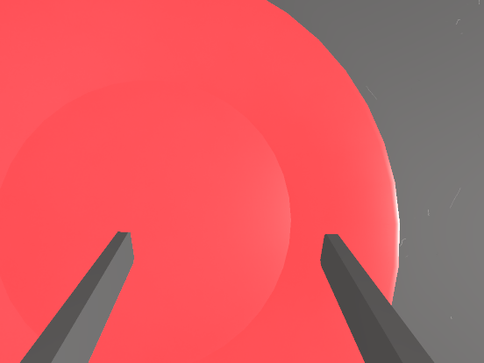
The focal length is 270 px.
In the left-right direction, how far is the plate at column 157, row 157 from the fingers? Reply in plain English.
3.5 centimetres to the left, approximately.
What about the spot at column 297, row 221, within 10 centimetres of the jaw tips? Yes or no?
yes
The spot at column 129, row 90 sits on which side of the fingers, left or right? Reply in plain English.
Left, judging by the image.
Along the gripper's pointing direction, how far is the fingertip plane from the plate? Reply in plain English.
That'd be 4.5 centimetres.
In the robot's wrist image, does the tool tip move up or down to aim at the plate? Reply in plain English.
The answer is up.
